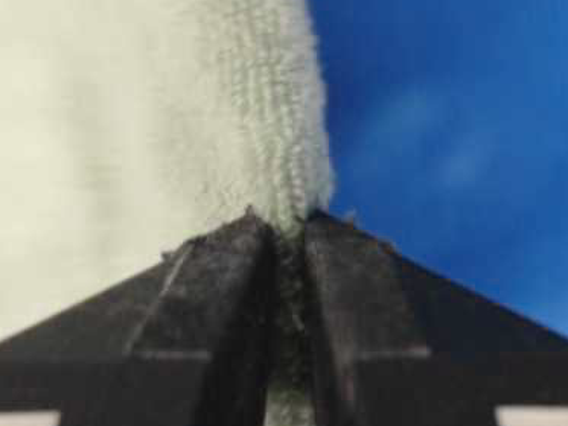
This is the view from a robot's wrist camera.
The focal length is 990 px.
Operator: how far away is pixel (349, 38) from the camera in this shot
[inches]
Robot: About 14.2 in.
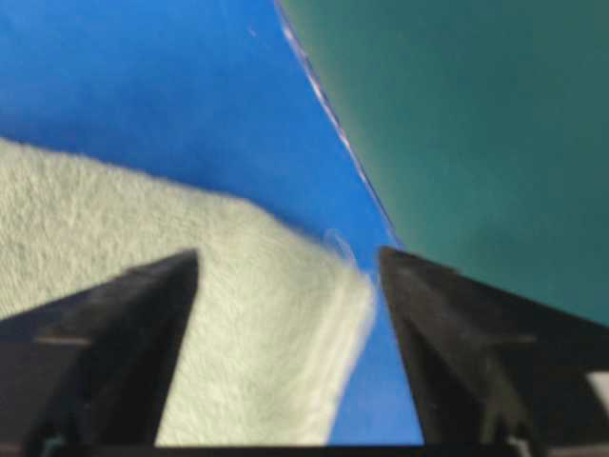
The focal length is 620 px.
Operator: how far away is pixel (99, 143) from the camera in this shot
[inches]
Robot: About 8.8 in.
